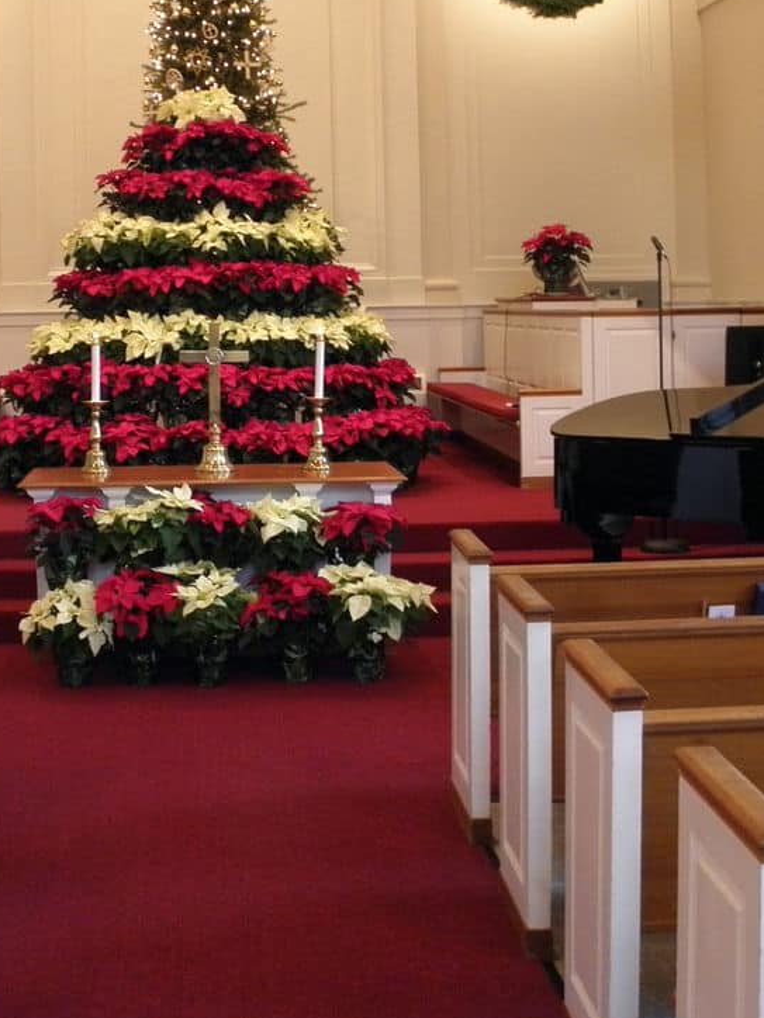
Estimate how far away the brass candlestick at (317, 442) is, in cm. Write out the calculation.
Edges: (317, 395), (317, 478)
Real size: about 33.5 cm
Apparent size = 478 - 395 = 83 px
Focal length: about 1410 px
Depth = focal length * real size / apparent size = 1410 * 33.5 / 83 = 569.1 cm
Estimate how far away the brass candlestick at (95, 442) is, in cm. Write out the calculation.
Edges: (96, 390), (96, 483)
Real size: about 37.0 cm
Apparent size = 483 - 390 = 93 px
Depth = focal length * real size / apparent size = 1410 * 37.0 / 93 = 561.0 cm
